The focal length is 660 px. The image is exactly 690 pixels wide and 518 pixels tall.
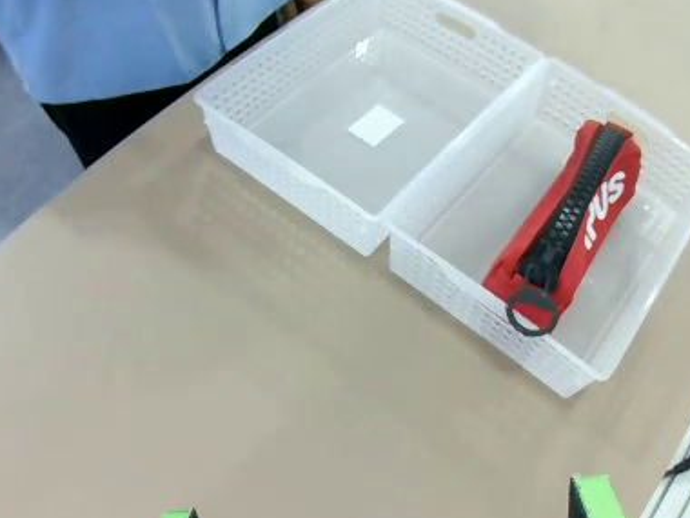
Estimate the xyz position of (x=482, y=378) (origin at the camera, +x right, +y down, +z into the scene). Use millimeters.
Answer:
(115, 99, 536)

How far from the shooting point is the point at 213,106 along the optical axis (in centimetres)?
60.1

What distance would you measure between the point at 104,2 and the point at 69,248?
261mm

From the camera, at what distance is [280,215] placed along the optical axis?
0.610m

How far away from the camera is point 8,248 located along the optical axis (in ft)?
1.886

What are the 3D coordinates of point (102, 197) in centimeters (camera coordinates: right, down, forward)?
(-23.4, -6.3, 61.0)

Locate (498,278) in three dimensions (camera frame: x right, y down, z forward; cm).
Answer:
(12.8, 1.6, 54.3)

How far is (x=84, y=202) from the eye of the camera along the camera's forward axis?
0.605m

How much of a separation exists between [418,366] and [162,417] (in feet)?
0.699

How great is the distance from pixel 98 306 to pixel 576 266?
0.409 meters

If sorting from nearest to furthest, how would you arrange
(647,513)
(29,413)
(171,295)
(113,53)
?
(29,413) < (171,295) < (647,513) < (113,53)

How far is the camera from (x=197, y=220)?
23.66 inches

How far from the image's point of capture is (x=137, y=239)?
0.587 metres

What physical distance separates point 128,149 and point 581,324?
18.53 inches

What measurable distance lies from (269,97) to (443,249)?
0.782 feet

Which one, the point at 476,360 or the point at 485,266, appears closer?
the point at 476,360

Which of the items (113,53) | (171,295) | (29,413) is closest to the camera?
(29,413)

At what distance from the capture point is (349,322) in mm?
556

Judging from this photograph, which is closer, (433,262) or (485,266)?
(433,262)

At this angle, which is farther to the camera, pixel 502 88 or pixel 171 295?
pixel 502 88

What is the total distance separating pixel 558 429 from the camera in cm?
51.5

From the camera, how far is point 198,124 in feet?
2.181

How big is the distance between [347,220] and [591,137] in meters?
0.239
